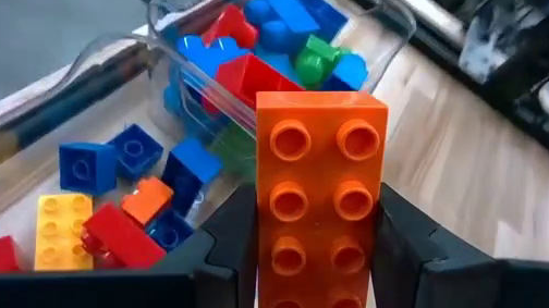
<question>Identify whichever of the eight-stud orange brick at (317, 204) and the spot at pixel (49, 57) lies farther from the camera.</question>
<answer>Looks like the spot at pixel (49, 57).</answer>
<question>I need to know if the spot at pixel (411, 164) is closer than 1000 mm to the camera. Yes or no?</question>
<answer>yes</answer>
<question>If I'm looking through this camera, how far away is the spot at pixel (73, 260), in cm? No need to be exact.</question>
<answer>Looks like 21 cm.</answer>
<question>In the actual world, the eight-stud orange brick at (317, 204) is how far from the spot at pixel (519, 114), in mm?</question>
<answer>They're about 576 mm apart.</answer>
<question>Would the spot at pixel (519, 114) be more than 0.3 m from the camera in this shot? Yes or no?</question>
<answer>yes</answer>
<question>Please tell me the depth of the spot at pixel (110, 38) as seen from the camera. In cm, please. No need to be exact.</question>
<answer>33 cm from the camera.</answer>
